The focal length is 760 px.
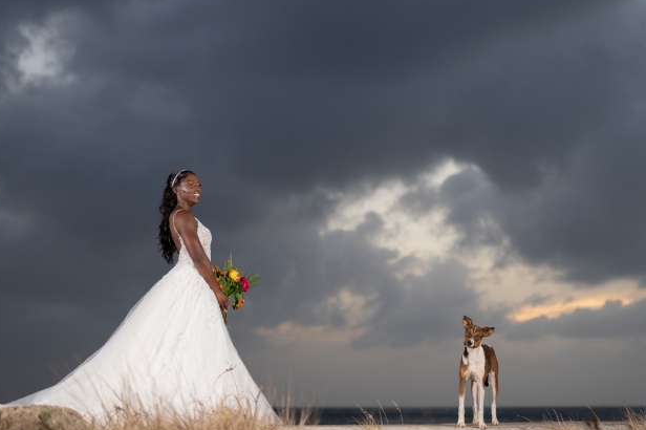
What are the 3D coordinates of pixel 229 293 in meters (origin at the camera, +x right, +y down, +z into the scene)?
(-1.33, 1.11, 10.91)

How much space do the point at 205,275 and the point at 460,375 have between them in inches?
216

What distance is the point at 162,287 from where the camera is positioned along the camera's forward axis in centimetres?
996

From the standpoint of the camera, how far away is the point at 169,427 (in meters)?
6.60

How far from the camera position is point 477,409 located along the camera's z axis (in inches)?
526

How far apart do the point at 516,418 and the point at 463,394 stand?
64.0m

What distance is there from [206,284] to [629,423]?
690 centimetres

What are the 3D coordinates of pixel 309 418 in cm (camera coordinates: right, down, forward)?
(-13, 208, 782)

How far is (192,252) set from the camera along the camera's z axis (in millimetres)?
9972

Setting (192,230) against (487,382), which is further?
(487,382)

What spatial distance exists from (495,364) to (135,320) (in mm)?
6907

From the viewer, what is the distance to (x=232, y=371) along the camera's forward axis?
972 cm

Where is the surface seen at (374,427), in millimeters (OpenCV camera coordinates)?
(686, 2806, 10128)

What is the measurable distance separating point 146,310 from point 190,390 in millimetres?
1215

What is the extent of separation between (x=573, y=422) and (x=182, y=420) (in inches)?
309

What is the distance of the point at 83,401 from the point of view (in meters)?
9.05

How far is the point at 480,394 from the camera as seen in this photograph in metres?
13.4

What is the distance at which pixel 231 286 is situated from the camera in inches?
430

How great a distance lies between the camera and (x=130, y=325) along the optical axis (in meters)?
9.77
